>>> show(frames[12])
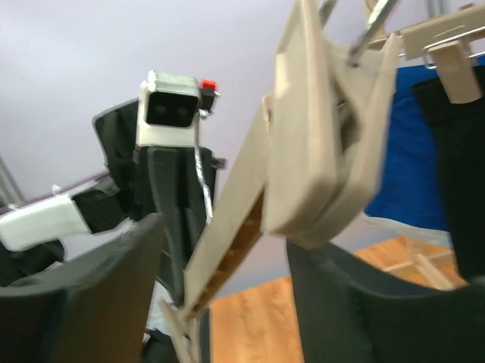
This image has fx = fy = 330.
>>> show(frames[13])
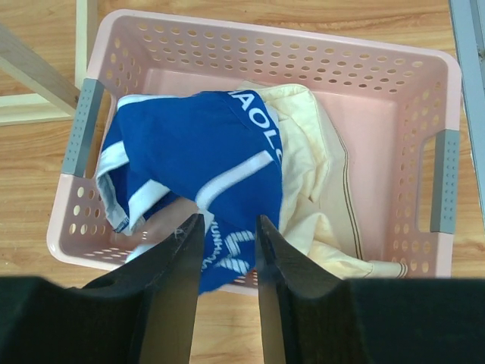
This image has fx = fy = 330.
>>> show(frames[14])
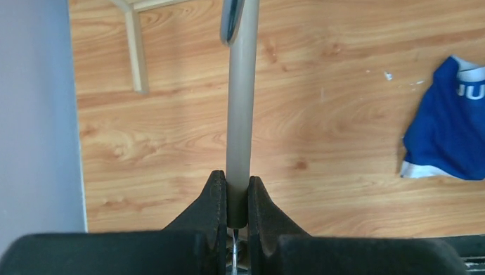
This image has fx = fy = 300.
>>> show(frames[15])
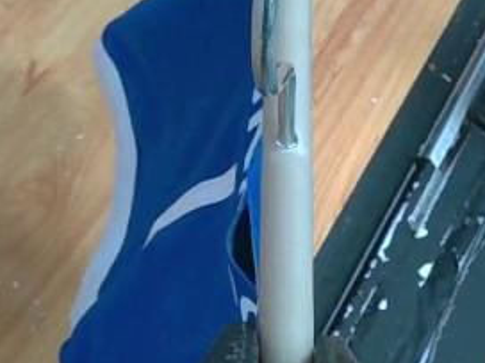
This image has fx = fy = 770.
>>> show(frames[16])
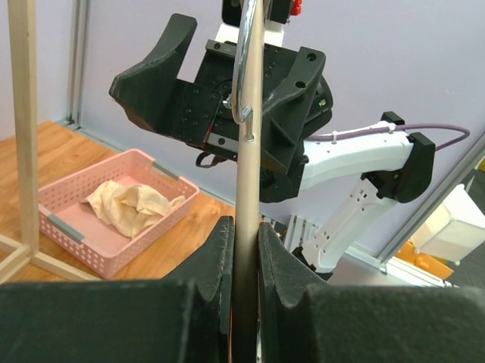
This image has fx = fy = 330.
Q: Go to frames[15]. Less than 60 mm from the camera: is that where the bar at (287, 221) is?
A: No.
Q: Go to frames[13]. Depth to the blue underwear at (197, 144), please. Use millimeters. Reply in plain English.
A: The blue underwear at (197, 144) has a depth from the camera of 239 mm.
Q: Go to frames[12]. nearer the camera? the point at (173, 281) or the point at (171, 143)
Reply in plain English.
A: When the point at (173, 281) and the point at (171, 143) are compared by distance to the camera, the closer is the point at (173, 281).
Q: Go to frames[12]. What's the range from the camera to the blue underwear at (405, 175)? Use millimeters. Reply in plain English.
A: Looking through the camera, the blue underwear at (405, 175) is about 318 mm away.
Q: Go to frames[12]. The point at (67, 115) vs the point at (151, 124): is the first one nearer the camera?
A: No.
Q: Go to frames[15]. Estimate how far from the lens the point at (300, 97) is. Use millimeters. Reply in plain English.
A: The point at (300, 97) has a depth from the camera of 153 mm.
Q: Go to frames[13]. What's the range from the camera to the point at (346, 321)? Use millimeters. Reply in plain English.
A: Along the camera's viewing axis, the point at (346, 321) is 32 mm out.
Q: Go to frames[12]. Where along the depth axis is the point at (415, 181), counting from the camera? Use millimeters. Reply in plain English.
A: The photo places the point at (415, 181) at a depth of 314 mm.
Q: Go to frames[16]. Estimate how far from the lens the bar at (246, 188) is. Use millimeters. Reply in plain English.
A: Relative to the camera, the bar at (246, 188) sits at a depth of 138 mm.
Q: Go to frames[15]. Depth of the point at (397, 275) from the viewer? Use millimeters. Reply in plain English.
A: Seen from the camera, the point at (397, 275) lies at a depth of 512 mm.
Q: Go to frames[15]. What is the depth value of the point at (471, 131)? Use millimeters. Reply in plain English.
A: The z-distance from the camera to the point at (471, 131) is 574 mm.
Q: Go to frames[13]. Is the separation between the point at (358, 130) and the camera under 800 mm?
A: Yes.
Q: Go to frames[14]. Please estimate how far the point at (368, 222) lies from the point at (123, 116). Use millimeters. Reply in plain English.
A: In the real scene, the point at (368, 222) and the point at (123, 116) are separated by 394 mm, point to point.
